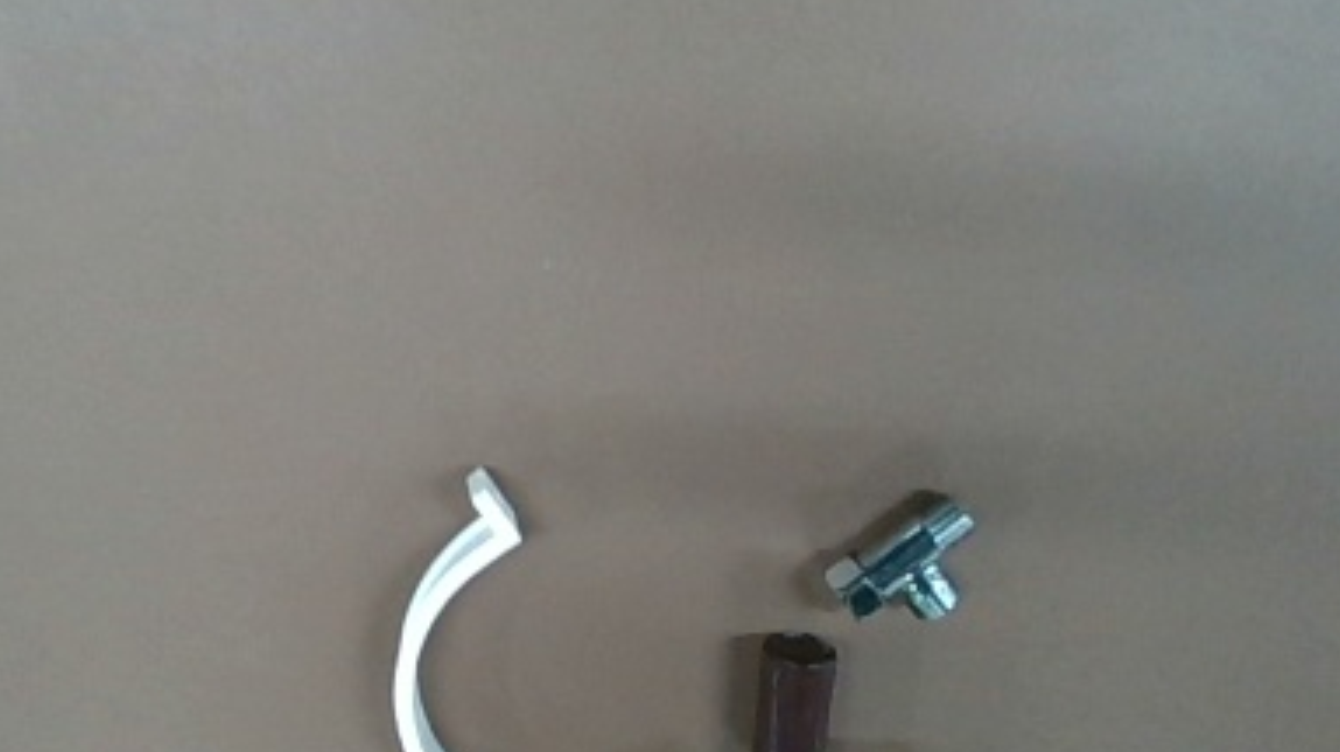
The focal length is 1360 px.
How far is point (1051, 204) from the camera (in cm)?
50.2
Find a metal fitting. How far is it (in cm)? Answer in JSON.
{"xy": [893, 575], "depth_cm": 52.1}
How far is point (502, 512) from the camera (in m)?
0.515
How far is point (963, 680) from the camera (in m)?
0.554
